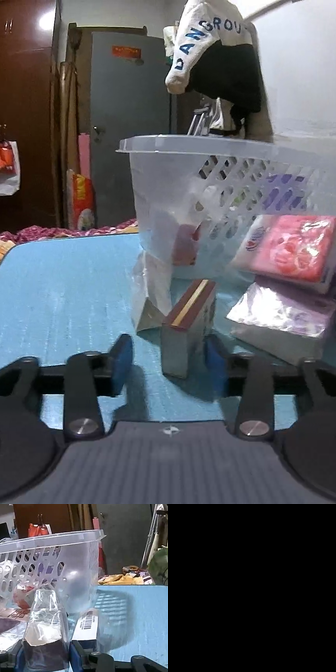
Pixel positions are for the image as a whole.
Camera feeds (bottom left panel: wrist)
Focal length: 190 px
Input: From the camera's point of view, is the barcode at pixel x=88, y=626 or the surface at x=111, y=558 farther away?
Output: The surface at x=111, y=558
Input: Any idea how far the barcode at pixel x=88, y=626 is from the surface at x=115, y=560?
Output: 8.4 feet
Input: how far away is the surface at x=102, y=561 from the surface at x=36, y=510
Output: 3.7 feet
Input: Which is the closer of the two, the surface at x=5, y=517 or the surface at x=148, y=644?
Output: The surface at x=148, y=644
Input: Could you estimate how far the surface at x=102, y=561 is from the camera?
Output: 8.6 feet
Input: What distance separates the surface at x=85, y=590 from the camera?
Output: 1.0 feet
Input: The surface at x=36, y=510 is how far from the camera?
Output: 7.7 feet
